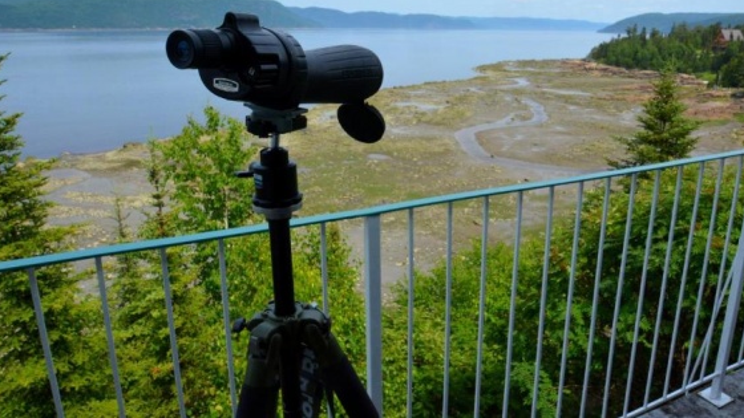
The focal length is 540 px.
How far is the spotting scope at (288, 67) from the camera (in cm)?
82.2
